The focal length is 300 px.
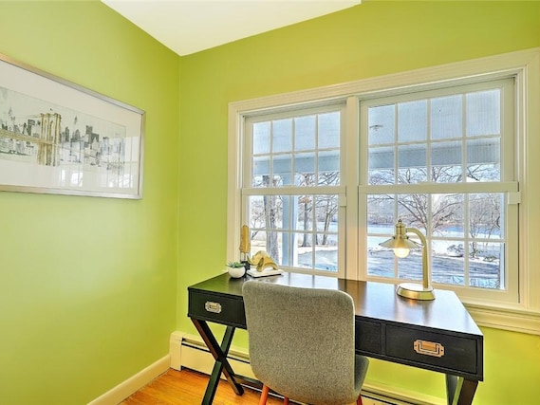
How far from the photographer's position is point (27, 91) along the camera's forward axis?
4.68 feet

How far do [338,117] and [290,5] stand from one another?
2.43 feet

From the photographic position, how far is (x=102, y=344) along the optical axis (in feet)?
5.92

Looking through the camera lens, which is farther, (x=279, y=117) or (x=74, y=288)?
(x=279, y=117)

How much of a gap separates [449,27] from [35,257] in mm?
2489

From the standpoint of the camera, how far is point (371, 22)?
185 centimetres

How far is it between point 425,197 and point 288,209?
85 centimetres

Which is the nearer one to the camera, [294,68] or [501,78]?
[501,78]

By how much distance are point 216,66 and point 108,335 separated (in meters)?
2.02

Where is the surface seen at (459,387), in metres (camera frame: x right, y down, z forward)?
(0.72, 0.71, 1.18)

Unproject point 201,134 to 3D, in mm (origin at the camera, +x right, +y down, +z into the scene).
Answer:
(-538, -535, 2351)

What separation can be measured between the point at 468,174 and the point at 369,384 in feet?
4.36

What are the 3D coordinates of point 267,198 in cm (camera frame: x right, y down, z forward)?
(-2, -3, 221)

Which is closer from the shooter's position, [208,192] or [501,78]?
[501,78]

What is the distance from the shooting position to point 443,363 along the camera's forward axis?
1.12 meters

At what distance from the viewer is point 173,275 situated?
2.37m

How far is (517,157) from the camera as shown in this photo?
1600 mm

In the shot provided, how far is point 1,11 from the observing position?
1.33 m

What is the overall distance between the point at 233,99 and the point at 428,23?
50.6 inches

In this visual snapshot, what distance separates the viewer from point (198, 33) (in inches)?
84.2

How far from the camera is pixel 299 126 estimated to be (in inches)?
83.8
